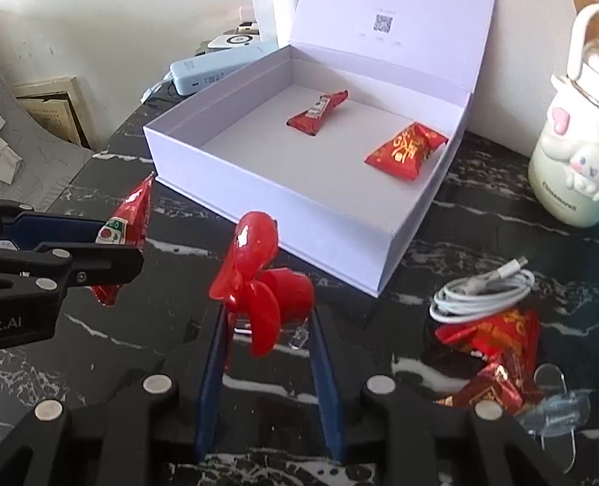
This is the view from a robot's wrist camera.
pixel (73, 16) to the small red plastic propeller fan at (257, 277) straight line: 34.8 inches
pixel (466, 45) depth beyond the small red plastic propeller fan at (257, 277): 7.1 inches
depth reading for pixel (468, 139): 14.2 inches
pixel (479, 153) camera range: 13.5 inches
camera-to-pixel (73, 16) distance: 23.8 inches
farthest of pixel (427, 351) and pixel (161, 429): pixel (427, 351)
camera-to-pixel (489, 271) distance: 9.9 inches
